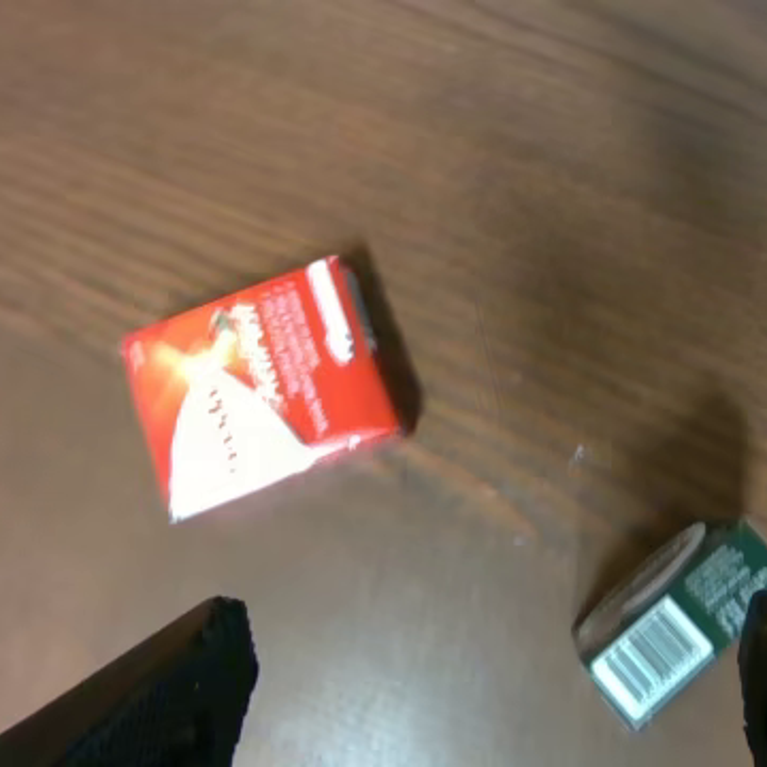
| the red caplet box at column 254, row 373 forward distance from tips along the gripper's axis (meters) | 0.155 |
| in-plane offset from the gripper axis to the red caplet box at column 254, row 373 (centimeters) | left by 8.1 and down by 3.4 |
